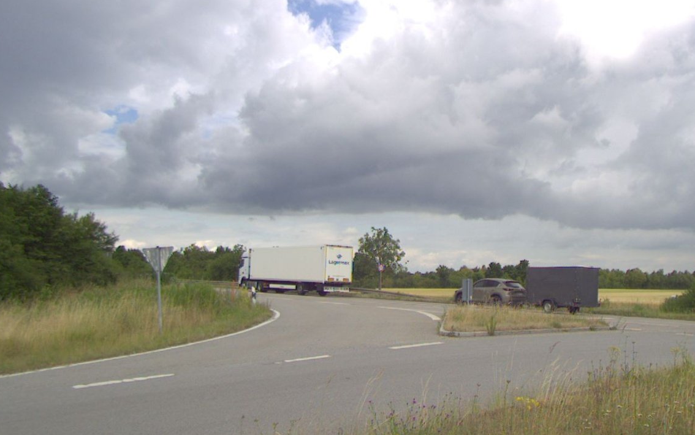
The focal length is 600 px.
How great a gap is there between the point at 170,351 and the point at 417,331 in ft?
18.9

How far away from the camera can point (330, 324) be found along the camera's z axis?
16.7 m

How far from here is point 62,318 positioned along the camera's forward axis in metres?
16.3

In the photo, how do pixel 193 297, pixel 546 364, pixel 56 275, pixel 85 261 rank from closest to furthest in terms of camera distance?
pixel 546 364 < pixel 193 297 < pixel 56 275 < pixel 85 261

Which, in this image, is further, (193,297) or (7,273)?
(7,273)

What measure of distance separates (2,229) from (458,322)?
21.7m

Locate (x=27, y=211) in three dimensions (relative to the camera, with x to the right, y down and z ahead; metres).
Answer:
(-16.93, -0.21, 33.96)

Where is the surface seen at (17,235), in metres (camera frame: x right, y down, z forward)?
(-15.00, 0.86, 29.07)

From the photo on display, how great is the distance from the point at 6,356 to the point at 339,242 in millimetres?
34956

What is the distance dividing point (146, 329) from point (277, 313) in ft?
22.0

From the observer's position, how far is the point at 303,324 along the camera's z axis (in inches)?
672

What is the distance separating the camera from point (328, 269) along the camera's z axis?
46.6 metres

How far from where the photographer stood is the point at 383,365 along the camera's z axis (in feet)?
30.0

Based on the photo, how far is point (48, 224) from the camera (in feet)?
116

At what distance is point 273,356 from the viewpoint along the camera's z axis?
10.8m

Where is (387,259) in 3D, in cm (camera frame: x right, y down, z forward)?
(401, 410, 5974)

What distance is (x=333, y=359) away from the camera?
33.1ft

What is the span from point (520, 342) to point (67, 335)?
1079cm

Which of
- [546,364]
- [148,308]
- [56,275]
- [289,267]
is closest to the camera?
[546,364]

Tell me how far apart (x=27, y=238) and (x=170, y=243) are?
2255 cm

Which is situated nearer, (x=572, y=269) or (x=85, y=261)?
(x=572, y=269)

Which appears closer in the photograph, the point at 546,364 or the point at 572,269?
the point at 546,364

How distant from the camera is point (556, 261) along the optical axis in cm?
2873
